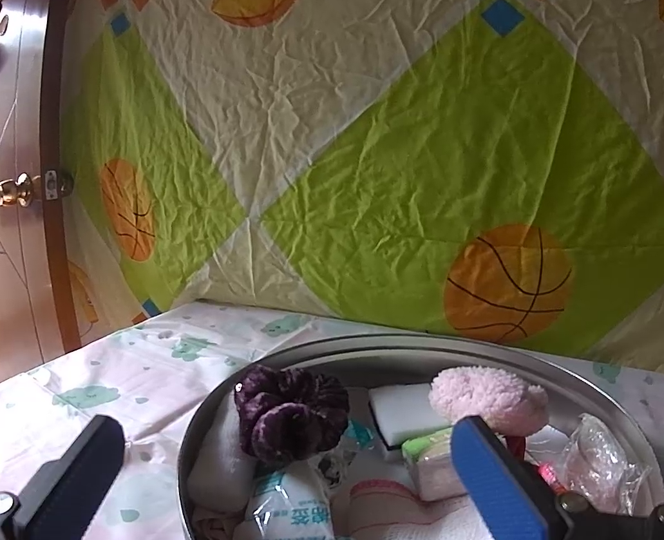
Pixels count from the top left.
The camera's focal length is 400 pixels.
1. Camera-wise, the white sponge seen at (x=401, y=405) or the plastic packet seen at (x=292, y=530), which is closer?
The plastic packet.
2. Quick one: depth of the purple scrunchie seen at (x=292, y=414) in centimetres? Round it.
17 cm.
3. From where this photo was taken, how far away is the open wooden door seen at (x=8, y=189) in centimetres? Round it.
53 cm.
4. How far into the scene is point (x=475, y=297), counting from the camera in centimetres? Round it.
42 cm.
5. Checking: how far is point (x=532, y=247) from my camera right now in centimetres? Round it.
38 cm.
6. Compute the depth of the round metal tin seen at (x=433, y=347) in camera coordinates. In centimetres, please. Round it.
31 cm.
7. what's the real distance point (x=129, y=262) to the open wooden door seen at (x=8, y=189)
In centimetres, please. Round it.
29 cm.
